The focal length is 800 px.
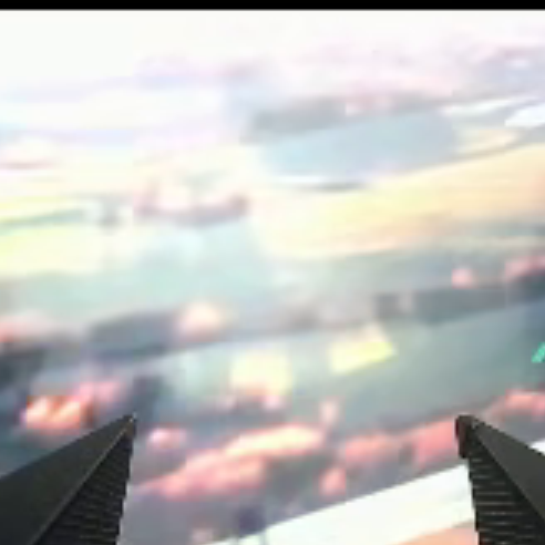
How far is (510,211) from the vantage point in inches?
13.62

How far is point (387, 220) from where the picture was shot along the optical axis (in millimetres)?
325

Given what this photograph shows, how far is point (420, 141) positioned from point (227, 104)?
84mm

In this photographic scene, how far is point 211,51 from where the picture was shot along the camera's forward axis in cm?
30.1

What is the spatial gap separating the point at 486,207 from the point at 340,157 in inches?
2.79

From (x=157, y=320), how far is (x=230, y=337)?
0.094 feet

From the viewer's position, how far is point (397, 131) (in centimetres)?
32.8

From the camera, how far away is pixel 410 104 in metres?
0.331

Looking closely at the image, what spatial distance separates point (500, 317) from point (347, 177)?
9.1 cm

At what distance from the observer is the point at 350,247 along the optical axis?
318 mm

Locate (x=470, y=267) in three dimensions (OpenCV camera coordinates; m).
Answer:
(0.083, -0.002, 0.338)

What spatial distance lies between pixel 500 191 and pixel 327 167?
0.082 metres

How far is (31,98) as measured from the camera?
27.7 cm

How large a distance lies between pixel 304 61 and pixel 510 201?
109mm

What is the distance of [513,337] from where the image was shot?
1.129ft

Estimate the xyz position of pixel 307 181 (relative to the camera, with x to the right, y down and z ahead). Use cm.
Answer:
(1.4, -3.6, 31.3)

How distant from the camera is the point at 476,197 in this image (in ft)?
1.117

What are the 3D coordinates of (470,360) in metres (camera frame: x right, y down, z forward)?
(0.083, 0.037, 0.336)
